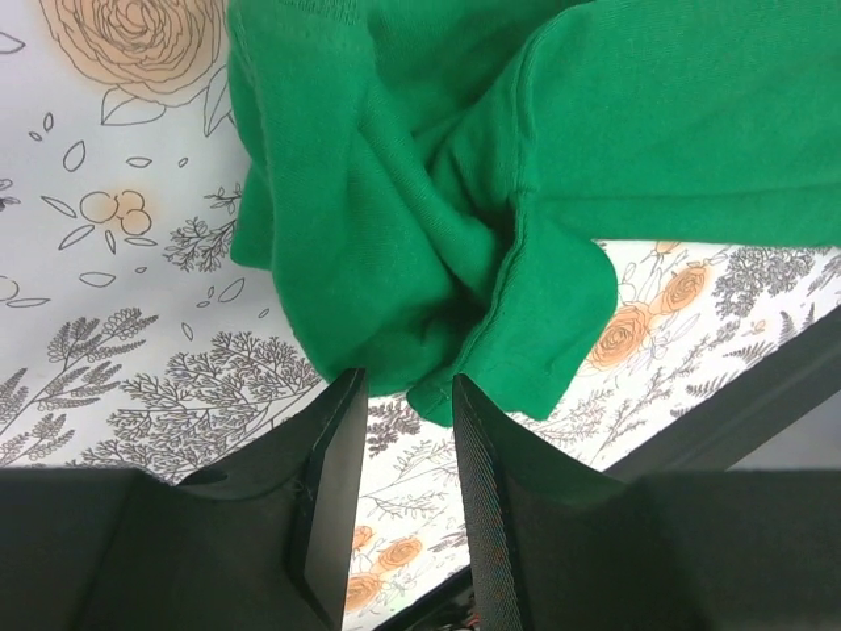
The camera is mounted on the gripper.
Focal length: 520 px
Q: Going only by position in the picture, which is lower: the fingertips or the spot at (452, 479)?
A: the spot at (452, 479)
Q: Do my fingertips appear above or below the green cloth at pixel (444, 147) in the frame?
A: below
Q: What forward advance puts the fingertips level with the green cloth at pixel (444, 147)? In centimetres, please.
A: 5.5 cm
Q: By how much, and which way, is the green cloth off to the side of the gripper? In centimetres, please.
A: right by 1.1 cm
